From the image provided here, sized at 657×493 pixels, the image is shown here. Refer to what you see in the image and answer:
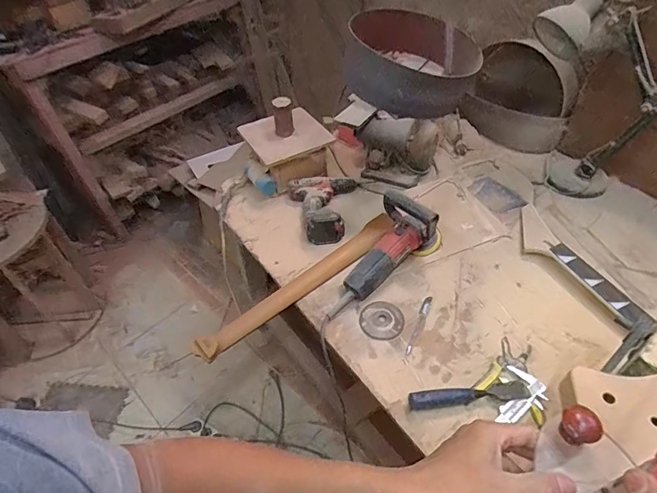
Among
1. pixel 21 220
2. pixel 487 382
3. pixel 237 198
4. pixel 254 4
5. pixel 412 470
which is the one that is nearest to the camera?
pixel 412 470

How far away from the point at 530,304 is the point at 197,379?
3.869ft

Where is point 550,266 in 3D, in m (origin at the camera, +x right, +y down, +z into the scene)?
(0.474, 0.043, 0.873)

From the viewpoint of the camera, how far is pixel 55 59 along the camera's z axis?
4.741 feet

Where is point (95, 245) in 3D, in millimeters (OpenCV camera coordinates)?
(-1141, -4, 2003)

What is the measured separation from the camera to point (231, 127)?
2.177m

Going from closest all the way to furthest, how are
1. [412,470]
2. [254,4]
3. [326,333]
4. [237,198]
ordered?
1. [412,470]
2. [326,333]
3. [237,198]
4. [254,4]

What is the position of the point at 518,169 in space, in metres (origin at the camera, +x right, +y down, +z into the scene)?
(0.523, -0.211, 1.125)

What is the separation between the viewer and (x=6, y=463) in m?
0.225

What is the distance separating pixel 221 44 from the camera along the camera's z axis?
1.881 metres

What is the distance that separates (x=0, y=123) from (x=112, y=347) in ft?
3.492

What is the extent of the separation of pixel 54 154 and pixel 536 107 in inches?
73.63

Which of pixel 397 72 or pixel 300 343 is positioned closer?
pixel 397 72

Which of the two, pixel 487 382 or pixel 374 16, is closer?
pixel 487 382

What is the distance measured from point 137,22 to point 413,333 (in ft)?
5.031

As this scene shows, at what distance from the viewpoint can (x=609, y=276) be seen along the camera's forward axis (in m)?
0.853

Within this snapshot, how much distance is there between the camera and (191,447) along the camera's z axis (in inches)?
13.79

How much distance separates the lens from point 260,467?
0.347 m

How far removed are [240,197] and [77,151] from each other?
1.040 meters

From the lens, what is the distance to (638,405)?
1.316 ft

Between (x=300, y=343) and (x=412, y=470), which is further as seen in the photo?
(x=300, y=343)

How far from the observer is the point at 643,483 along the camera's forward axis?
0.798ft

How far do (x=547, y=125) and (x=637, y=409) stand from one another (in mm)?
923
